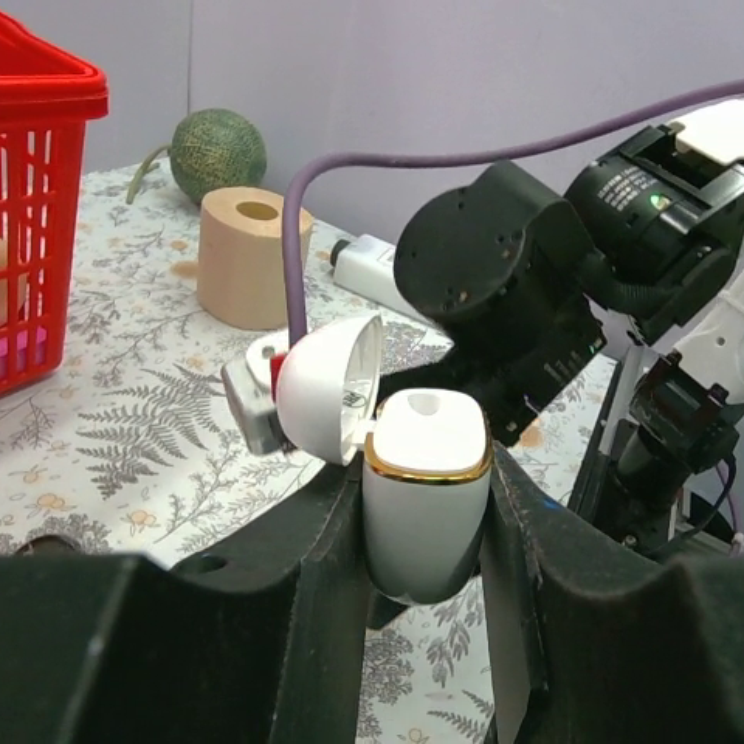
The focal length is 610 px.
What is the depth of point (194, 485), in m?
0.45
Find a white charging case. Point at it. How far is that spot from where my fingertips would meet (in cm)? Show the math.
Where the fingertips would meet: pixel (427, 451), depth ≈ 14.9 cm
White charging case: pixel (425, 445), depth ≈ 11.0 cm
Forward = object depth − fingertip depth = 11.0 − 14.9 = -3.9 cm
Right of the fingertips ≈ 0.0 cm
Down from the fingertips ≈ -0.6 cm
Distance = √(forward² + right² + down²) = √((-3.9)² + 0.0² + (-0.6)²) = 3.9 cm
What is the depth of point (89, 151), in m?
0.79
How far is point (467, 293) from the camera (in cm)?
22.4
